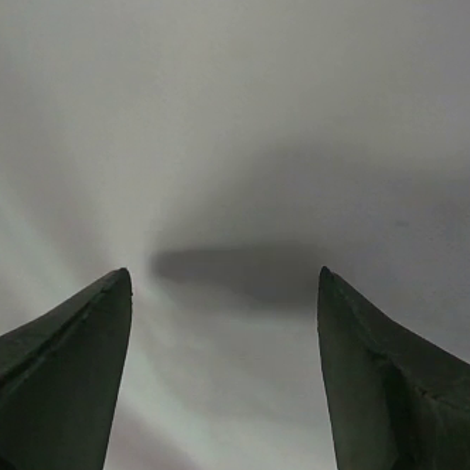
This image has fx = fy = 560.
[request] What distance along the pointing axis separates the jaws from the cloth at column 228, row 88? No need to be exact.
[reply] 3 centimeters
